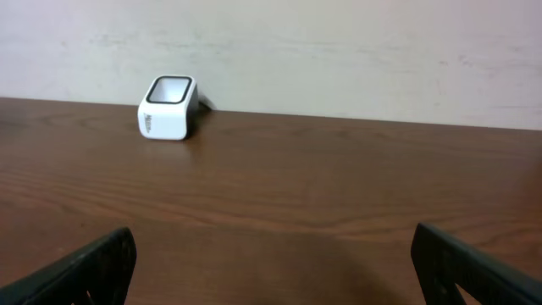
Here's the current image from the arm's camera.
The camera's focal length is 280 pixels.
**How far would my fingertips travel in a straight line to get to the small white barcode scanner? Reply in plain English.**
I'd put it at 17.1 inches.

